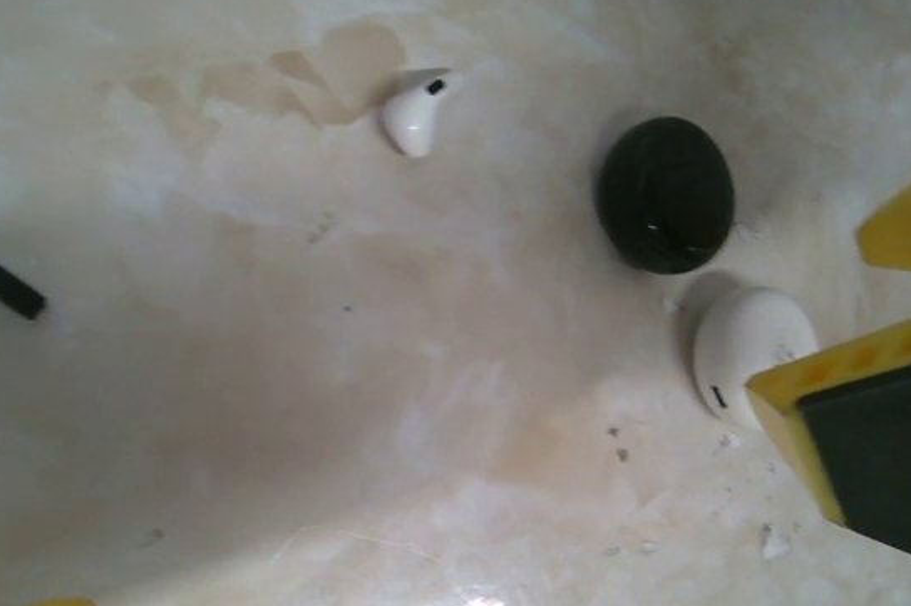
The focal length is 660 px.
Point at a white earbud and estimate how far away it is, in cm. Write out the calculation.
Position in the image: (411, 111)
Endpoints: (389, 100), (433, 114)
Size in pixels = √((433 − 389)² + (114 − 100)²) = 46 px
True size ≈ 1.2 cm
Depth = focal length × true size ÷ size in pixels = 660 × 1.2 ÷ 46 = 17.2 cm
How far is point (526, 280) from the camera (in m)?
0.196
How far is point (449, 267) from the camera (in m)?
0.184
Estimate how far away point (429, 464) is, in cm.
17.7
